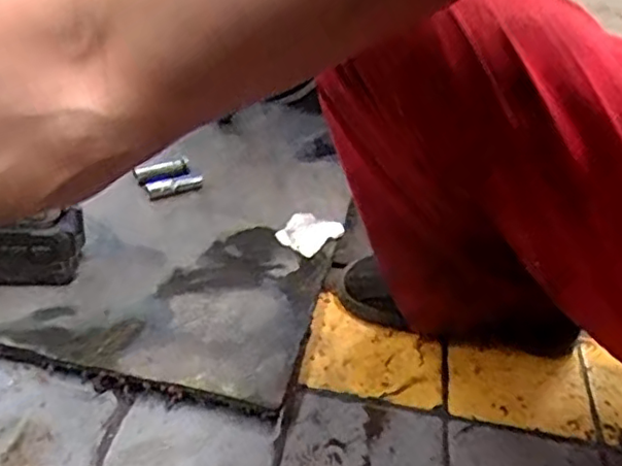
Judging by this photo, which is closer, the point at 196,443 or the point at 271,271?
the point at 196,443

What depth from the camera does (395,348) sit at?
69.1 cm

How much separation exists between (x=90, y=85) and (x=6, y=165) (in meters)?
0.05

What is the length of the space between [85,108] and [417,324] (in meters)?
0.51

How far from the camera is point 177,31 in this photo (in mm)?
258

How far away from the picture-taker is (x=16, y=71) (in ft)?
0.82

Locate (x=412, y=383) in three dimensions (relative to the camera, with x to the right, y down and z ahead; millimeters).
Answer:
(105, 156, 654)

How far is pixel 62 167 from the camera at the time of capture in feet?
0.88

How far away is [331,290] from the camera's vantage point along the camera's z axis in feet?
2.46

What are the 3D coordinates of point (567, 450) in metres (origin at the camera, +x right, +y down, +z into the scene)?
(0.248, 0.209, 0.608)

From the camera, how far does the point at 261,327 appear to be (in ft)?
2.20

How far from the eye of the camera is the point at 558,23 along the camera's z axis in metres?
0.41

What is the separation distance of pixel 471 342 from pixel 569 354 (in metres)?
0.11

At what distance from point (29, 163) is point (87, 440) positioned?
0.39 metres

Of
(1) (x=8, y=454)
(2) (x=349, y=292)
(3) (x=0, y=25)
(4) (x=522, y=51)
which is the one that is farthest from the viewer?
(2) (x=349, y=292)

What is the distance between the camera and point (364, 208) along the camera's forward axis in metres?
0.56

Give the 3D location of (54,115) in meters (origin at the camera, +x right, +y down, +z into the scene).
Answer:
(-0.105, -0.048, 0.258)

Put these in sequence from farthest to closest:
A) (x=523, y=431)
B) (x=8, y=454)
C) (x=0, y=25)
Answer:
(x=523, y=431), (x=8, y=454), (x=0, y=25)

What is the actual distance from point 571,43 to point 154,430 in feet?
1.55

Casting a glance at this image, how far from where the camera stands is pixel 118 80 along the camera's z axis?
10.36 inches

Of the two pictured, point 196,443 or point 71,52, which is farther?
point 196,443

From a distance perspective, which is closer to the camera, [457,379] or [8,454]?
[8,454]

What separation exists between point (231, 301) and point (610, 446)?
41.1 centimetres
